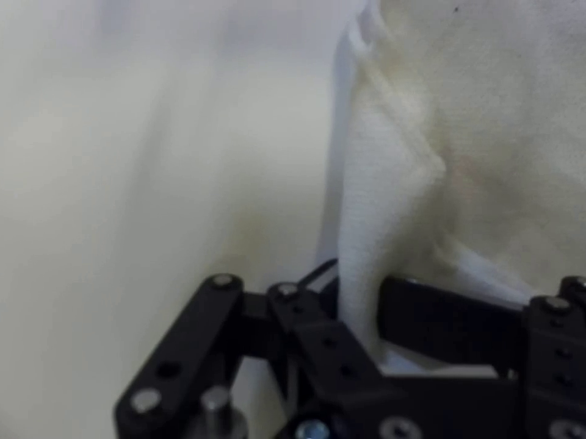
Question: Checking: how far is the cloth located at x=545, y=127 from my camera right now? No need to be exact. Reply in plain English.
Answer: The range from the camera to the cloth located at x=545, y=127 is 6 in.

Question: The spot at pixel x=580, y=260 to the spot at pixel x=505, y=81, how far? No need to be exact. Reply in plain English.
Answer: Measured point to point, the spot at pixel x=580, y=260 and the spot at pixel x=505, y=81 are 3 in apart.

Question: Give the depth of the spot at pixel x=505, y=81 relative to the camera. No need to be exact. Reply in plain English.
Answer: Measured from the camera, the spot at pixel x=505, y=81 is 6 in away.

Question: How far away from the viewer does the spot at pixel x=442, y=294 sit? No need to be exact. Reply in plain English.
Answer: The distance from the camera to the spot at pixel x=442, y=294 is 5 in.

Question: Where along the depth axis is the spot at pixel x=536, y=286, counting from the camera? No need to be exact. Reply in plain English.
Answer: From where the picture was taken, the spot at pixel x=536, y=286 is about 6 in away.

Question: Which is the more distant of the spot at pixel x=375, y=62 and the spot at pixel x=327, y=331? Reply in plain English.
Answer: Ranking the spot at pixel x=375, y=62 and the spot at pixel x=327, y=331 by depth, the farther comes out as the spot at pixel x=375, y=62.

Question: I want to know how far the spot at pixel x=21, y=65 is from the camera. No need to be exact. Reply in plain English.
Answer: As far as I can tell, the spot at pixel x=21, y=65 is 6 in from the camera.

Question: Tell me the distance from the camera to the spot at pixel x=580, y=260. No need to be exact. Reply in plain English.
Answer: From the lens, the spot at pixel x=580, y=260 is about 6 in away.

